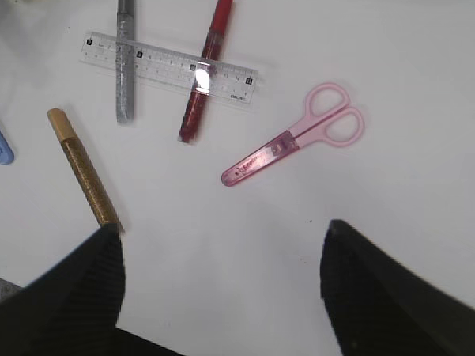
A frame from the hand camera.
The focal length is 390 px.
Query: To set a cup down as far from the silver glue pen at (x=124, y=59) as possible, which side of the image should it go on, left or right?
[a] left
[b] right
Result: b
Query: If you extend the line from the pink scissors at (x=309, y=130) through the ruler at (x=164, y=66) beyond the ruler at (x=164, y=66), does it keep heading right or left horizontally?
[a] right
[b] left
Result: b
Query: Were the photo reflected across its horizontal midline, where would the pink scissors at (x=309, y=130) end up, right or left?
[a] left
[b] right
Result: b
